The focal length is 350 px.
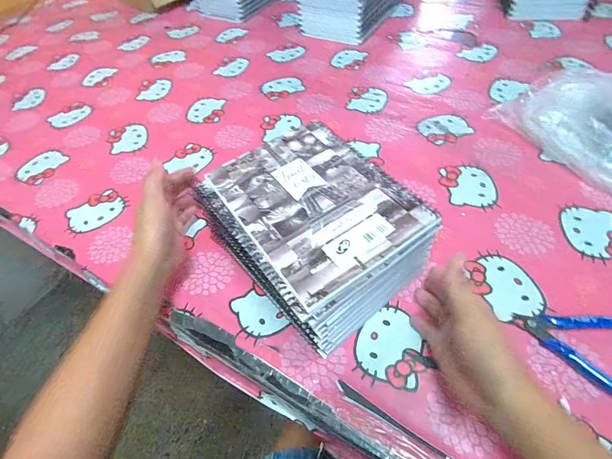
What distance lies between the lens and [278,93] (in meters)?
0.68

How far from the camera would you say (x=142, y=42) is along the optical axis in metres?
0.89

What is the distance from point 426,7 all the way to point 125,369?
0.98 metres

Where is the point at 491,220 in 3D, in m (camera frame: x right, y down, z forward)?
(0.241, -0.012, 0.439)

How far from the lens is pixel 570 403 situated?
0.30m

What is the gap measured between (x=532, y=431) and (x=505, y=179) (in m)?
0.33

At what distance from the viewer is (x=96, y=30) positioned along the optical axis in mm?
981

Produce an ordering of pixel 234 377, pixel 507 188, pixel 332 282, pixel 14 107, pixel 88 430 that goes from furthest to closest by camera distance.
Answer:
pixel 14 107 > pixel 507 188 > pixel 234 377 > pixel 88 430 > pixel 332 282

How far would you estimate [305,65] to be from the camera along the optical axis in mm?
738

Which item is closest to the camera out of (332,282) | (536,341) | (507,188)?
(332,282)

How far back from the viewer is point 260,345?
0.37 meters

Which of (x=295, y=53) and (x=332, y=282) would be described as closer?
(x=332, y=282)

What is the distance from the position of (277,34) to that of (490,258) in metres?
0.72

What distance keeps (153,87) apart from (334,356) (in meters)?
0.67

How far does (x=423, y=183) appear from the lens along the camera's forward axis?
490 millimetres

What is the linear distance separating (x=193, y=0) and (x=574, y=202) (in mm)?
1008

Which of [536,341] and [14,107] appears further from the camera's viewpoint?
[14,107]

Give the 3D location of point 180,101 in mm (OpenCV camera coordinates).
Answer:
(-246, -252, 698)

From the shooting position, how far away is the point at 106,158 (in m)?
0.61

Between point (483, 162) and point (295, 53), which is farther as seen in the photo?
point (295, 53)

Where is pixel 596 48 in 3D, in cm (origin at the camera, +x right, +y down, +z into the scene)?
(57.1, -35.4, 65.7)

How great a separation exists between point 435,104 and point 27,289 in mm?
1577

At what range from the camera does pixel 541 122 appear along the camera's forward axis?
0.49 metres
